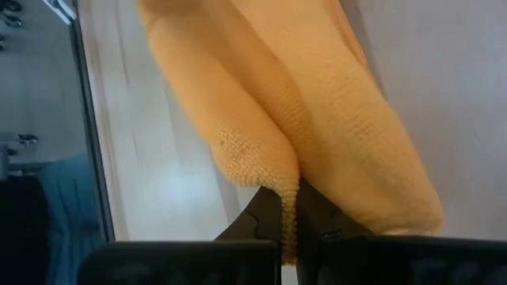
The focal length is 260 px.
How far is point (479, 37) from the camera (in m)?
0.111
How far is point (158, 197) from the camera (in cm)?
21.5
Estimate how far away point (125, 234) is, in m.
0.238
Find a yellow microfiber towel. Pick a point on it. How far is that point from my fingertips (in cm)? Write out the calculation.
Where the fingertips would meet: at (279, 187), depth: about 10.9 cm
Yellow microfiber towel: at (261, 60), depth: about 12.8 cm
Ahead = object depth - fingertip depth = 12.8 - 10.9 = 1.9 cm
Right of the fingertips: about -0.7 cm
Down from the fingertips: about -6.0 cm
Distance = sqrt(ahead^2 + right^2 + down^2) = sqrt(1.9^2 + (-0.7)^2 + (-6.0)^2) = 6.3 cm
